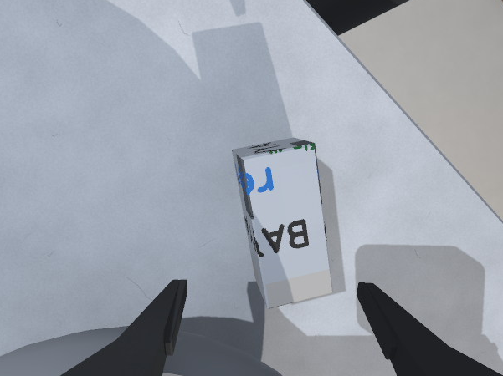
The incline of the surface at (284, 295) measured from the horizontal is 0 degrees.
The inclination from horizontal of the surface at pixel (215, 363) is 83 degrees.
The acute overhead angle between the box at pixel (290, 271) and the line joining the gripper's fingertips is 79 degrees.
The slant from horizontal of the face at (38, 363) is 83 degrees.
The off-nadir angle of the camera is 17 degrees.
